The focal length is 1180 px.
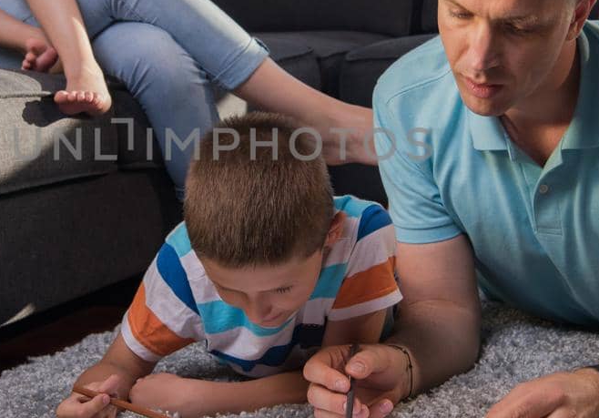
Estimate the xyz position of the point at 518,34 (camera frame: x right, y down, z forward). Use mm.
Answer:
(208, -167, 1134)

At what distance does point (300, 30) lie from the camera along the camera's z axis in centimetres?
297

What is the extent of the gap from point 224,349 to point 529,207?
383 millimetres

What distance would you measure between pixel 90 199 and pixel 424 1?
1.42 m

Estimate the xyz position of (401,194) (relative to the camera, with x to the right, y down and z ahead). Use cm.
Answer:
(12, -2, 145)

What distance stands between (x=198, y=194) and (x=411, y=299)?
40 centimetres

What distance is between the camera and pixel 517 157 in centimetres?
135

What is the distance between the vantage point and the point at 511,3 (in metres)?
1.11

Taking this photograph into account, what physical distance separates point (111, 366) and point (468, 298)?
451mm

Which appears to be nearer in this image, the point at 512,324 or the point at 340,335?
the point at 340,335

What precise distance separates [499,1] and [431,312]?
0.43 metres

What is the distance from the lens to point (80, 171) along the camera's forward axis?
5.70 ft

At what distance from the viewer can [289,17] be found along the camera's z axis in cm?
297

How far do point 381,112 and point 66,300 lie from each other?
0.56 metres

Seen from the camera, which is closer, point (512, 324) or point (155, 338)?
point (155, 338)

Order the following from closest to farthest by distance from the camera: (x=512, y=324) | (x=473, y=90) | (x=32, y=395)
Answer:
(x=473, y=90) < (x=32, y=395) < (x=512, y=324)

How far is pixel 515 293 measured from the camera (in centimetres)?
159

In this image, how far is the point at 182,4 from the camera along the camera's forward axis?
6.19 ft

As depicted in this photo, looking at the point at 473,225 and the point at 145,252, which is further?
the point at 145,252

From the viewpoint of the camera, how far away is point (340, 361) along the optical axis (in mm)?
1191

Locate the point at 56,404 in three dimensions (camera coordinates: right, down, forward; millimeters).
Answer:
(-275, 221, 1337)

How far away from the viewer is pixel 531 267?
148 cm

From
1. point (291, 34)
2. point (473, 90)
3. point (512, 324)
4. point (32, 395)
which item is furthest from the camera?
point (291, 34)
